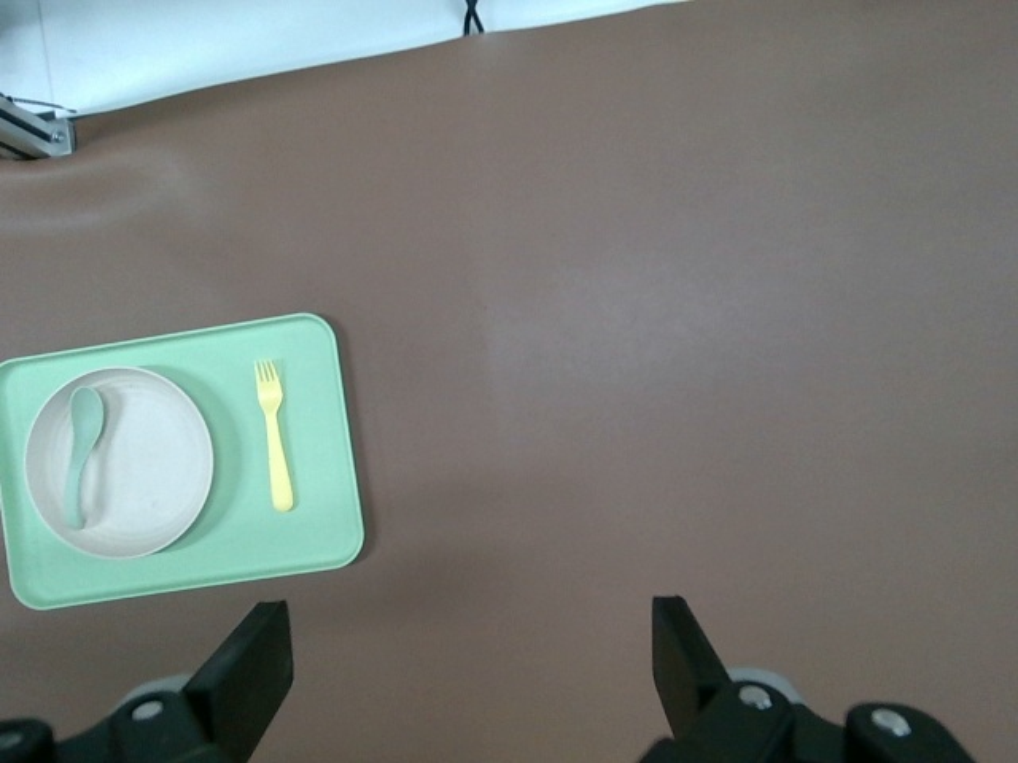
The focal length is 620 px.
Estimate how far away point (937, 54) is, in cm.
62.1
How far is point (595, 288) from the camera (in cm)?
63.3
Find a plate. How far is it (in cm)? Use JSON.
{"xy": [147, 477], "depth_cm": 64.3}
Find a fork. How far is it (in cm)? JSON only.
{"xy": [271, 388], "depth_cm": 64.2}
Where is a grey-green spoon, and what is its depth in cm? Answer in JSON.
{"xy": [86, 404], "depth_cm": 64.5}
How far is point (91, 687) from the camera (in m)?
0.646
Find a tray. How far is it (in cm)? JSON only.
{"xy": [242, 539], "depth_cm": 64.0}
